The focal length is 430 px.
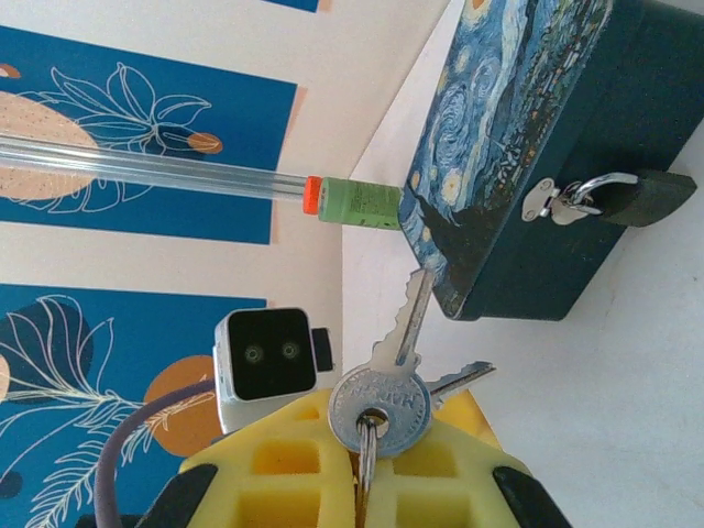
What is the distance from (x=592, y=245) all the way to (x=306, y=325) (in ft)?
0.52

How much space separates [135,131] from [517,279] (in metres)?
0.71

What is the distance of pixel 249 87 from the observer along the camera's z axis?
0.63m

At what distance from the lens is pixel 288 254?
84.2 centimetres

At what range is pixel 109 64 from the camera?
0.59 m

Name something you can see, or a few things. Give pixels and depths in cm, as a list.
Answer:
- key (402, 326): 6.8 cm
- padlock (633, 198): 19.5 cm
- tin (506, 143): 21.1 cm

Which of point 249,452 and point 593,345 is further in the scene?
point 593,345

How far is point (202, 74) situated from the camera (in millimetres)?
608

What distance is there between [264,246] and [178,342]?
0.762 feet

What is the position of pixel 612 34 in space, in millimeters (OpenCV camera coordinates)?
(99, -87, 162)

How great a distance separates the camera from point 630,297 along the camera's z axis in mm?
221

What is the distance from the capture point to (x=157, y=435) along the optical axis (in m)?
0.68

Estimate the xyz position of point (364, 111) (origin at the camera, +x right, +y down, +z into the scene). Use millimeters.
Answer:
(23, -240, 679)

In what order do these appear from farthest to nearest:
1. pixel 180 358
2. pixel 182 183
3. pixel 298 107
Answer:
pixel 182 183 → pixel 180 358 → pixel 298 107

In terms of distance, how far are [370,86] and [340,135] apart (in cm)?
12.6

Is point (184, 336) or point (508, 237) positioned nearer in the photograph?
point (508, 237)

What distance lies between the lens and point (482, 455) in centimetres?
6.7

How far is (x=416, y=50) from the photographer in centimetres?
56.2
